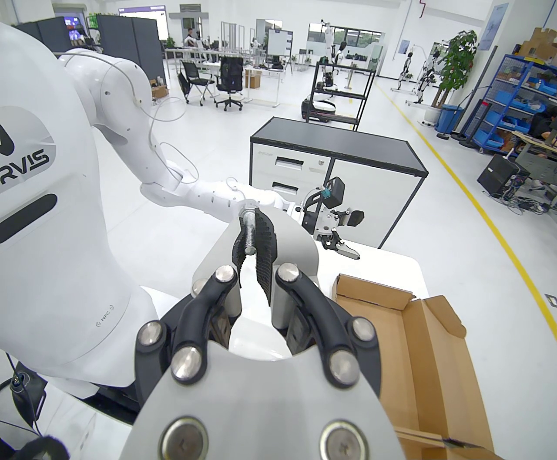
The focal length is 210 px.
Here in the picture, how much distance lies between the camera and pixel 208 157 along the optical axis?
2.605 m

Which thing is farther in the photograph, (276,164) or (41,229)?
(276,164)

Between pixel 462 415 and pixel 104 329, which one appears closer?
pixel 104 329

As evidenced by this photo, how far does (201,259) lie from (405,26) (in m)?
6.695

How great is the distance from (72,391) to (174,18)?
7354 mm

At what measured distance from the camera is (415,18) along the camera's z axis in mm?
4236

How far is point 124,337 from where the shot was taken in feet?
1.256

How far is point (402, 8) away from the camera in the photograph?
13.839 ft

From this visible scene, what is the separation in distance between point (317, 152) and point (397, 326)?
0.648 meters

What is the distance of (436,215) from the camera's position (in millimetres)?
2160

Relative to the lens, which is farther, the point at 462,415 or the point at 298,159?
the point at 298,159

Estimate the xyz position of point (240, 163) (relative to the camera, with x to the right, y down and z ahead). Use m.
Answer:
(-0.344, -0.698, 2.507)

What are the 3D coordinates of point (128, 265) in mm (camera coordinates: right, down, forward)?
(-968, 298, 1426)

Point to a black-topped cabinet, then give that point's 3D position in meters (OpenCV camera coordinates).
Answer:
[335, 145], at (0.275, -0.318, 0.862)

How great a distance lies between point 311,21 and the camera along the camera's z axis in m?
4.751

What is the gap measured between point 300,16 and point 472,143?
4779mm

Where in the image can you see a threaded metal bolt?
(248, 232)

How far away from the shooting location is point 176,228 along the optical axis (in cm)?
171.9

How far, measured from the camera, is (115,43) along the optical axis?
11.342 feet
